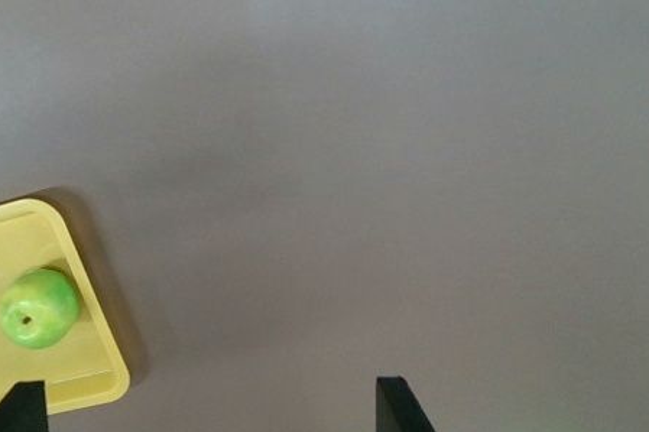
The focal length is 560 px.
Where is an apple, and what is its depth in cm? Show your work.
Position in the image: (38, 309)
Endpoints: (10, 337), (68, 279)
Size in pixels = √((68 − 10)² + (337 − 279)²) = 82 px
Actual size ≈ 8.3 cm
Distance from the camera = focal length × actual size ÷ size in pixels = 560 × 8.3 ÷ 82 = 56.7 cm
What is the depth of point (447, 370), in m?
0.647
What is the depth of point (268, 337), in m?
0.650
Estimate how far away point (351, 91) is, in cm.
55.2
